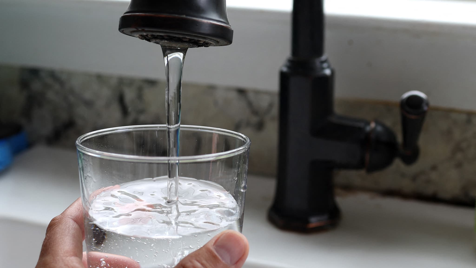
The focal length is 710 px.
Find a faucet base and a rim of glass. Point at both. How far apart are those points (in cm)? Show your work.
Faucet base: pixel (306, 222), depth ≈ 55.7 cm
Rim of glass: pixel (161, 159), depth ≈ 35.0 cm
Gap in the image plane ≈ 10.7 cm
Depth gap = 55.7 - 35.0 = 20.7 cm
Straight-line distance = √(gap in the image plane² + depth gap²) = √(10.7² + 20.7²) = 23.3 cm
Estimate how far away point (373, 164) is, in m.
0.542
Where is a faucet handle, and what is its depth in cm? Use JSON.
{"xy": [412, 124], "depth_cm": 52.7}
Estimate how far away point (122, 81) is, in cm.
70.7
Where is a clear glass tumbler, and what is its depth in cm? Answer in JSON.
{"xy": [143, 192], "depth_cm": 38.4}
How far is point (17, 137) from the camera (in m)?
0.736
